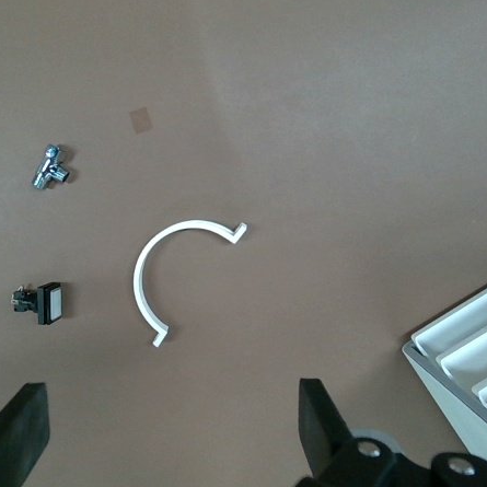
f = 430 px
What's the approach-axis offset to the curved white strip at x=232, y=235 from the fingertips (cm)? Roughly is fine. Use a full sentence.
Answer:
Only counting the approach direction, the curved white strip at x=232, y=235 is forward of the fingertip plane by 39 cm.
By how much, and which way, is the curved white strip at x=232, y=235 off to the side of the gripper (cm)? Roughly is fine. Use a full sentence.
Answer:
Measured left/right from the fingertips, the curved white strip at x=232, y=235 sits 5 cm to the right.
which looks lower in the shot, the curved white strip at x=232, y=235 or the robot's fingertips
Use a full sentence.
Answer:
The robot's fingertips are lower in the shot.
